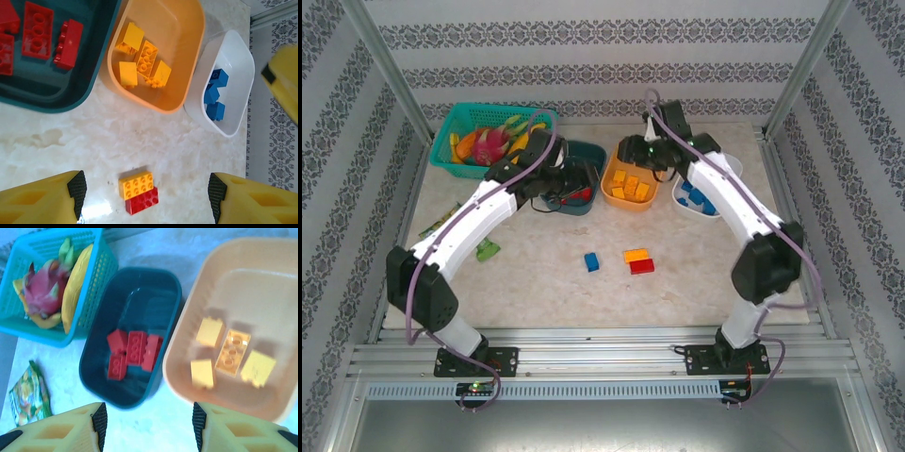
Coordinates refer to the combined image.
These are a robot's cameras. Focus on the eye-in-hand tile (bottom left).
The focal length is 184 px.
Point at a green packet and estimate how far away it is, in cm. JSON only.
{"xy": [25, 398], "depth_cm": 48.5}
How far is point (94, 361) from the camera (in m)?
0.38
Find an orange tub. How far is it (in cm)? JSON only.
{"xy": [261, 284], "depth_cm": 28.9}
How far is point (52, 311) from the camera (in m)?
0.46
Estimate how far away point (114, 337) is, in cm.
37.1
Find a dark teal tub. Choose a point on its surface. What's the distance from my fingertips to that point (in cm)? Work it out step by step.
Where the fingertips would meet: at (150, 411), depth ~ 9.3 cm
Dark teal tub: at (139, 293), depth ~ 39.9 cm
Forward = object depth - fingertip depth = 39.9 - 9.3 = 30.6 cm
Right of the fingertips ~ -2.1 cm
Down from the fingertips ~ -14.1 cm
Straight-line distance = sqrt(forward**2 + right**2 + down**2) = sqrt(30.6**2 + (-2.1)**2 + (-14.1)**2) = 33.8 cm
